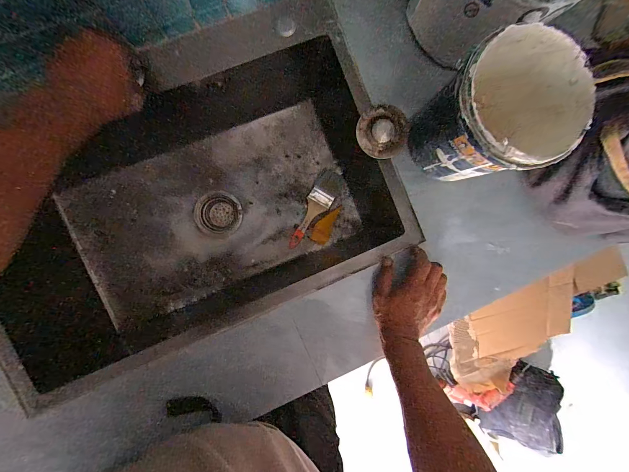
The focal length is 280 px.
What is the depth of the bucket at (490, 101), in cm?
39.3
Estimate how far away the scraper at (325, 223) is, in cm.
66.4
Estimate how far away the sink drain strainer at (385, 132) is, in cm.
45.7
